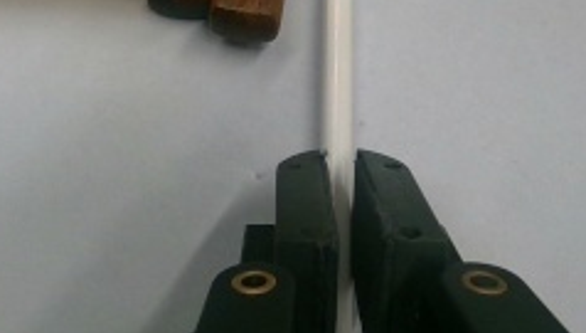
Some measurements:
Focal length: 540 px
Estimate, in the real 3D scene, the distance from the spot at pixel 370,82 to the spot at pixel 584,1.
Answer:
2.7 inches
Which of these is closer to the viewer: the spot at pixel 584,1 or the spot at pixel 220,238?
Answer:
the spot at pixel 220,238
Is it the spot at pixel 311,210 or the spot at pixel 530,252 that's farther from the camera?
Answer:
the spot at pixel 530,252
